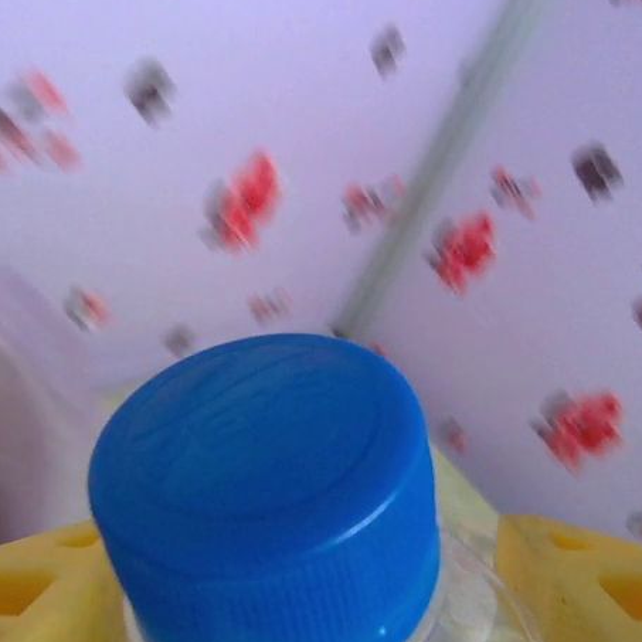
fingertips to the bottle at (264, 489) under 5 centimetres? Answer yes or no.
Yes
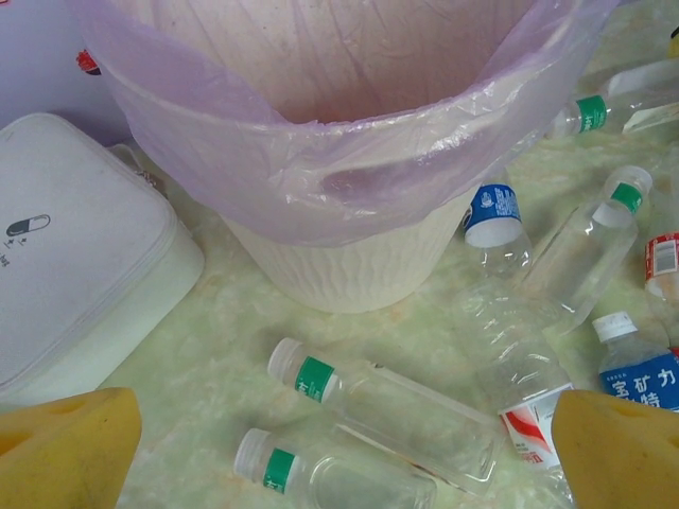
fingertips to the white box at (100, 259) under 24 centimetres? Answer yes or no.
No
